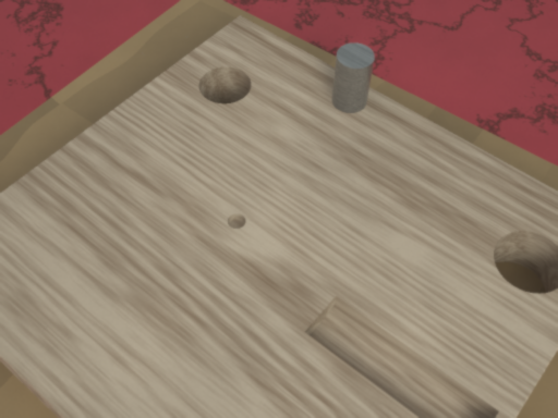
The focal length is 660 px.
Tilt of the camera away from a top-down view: 35 degrees
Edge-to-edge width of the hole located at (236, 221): 7 mm
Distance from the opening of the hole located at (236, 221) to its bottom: 4 mm
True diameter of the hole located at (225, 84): 24 mm
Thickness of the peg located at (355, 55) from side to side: 16 mm
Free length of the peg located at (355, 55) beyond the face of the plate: 27 mm
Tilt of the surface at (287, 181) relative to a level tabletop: 0 degrees
